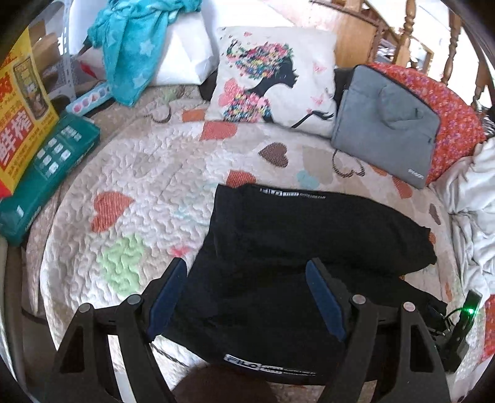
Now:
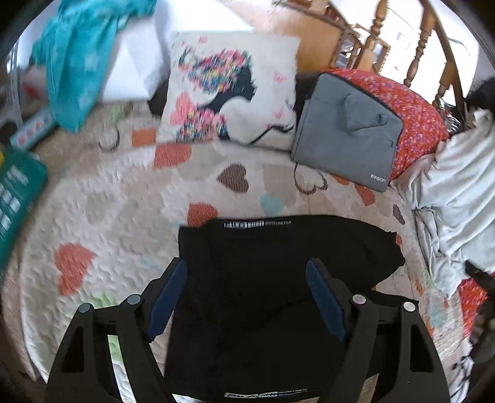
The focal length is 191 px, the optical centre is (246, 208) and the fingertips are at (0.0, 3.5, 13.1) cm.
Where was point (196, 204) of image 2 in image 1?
[236, 171]
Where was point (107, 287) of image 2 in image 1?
[138, 229]
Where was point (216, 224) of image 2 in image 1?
[253, 188]
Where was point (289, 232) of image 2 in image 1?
[321, 206]
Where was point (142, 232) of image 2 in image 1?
[182, 188]
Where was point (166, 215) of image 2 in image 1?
[207, 177]
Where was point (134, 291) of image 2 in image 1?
[163, 235]
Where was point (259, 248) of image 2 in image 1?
[291, 213]
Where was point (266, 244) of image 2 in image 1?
[298, 211]
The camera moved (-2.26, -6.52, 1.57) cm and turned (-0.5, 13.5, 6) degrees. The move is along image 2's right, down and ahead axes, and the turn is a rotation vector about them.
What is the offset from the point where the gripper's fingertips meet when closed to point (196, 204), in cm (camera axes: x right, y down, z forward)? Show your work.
Match in image 1: (236, 171)
Lens distortion: small
Without the rotation = (236, 171) rotated by (0.5, -13.5, -6) degrees = (185, 171)
Parallax in y = 171 - 204 = -33 px
Pixels from centre = 171 - 208 = -37 px
Depth = (focal length * move down - pixels from centre * move ahead) / parallax = (191 * (-6.52) - (-37) * 1.57) / (-33) = (-1245.32 - (-58.09)) / (-33) = -1187.23 / (-33) = 36.0 cm
Right of the camera ≈ -9.7 cm
Down from the camera ≈ -0.9 cm
From the fingertips = (right, down, depth) - fingertips = (-9.7, -0.9, 36.0) - (0.0, 3.5, 13.1) = (-9.7, -4.4, 22.9) cm
If I closed now, would that point be between the fingertips? no
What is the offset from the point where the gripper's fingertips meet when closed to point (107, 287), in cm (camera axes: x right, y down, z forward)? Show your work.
Match in image 1: (138, 229)
Lens distortion: too large to triangulate
Depth ≈ 21.2 cm
Right of the camera ≈ -20.9 cm
Down from the camera ≈ 11.9 cm
From the fingertips = (right, down, depth) - fingertips = (-20.9, 11.9, 21.2) - (0.0, 3.5, 13.1) = (-20.9, 8.4, 8.1) cm
If I closed now, would that point be between the fingertips? no
